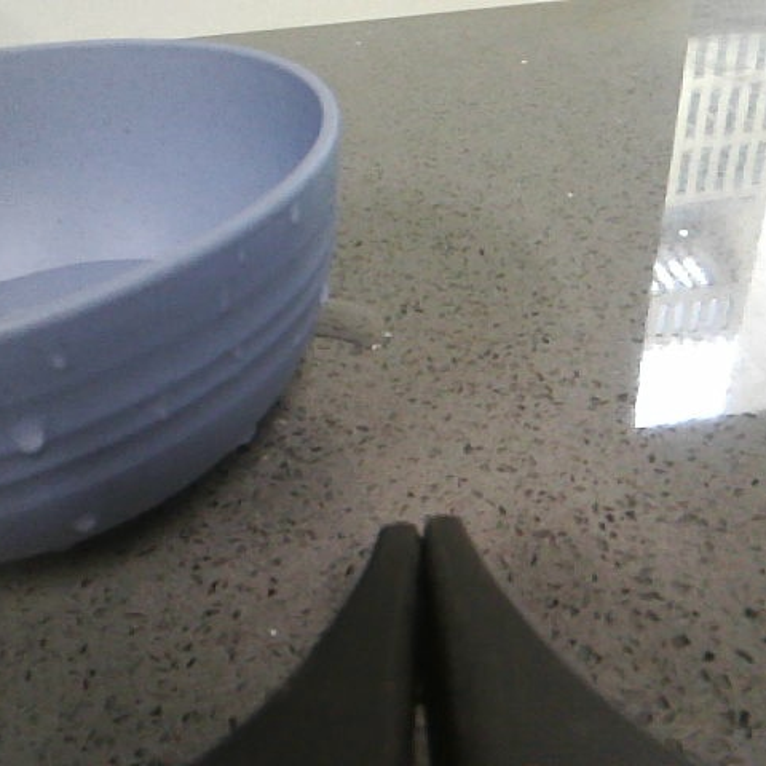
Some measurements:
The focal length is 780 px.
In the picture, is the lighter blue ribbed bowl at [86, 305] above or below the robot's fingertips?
The lighter blue ribbed bowl at [86, 305] appears above the robot's fingertips in the picture.
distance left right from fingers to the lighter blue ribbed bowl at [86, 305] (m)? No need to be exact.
From here, 0.05 m left.
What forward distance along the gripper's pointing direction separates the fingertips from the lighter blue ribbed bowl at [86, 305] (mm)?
The lighter blue ribbed bowl at [86, 305] is 6 mm ahead.
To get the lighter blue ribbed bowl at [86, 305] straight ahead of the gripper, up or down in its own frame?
For pointing at the lighter blue ribbed bowl at [86, 305], the required vertical shift in the tool frame is up.
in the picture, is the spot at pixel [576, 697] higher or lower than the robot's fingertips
In the picture, the spot at pixel [576, 697] appears lower than the robot's fingertips.
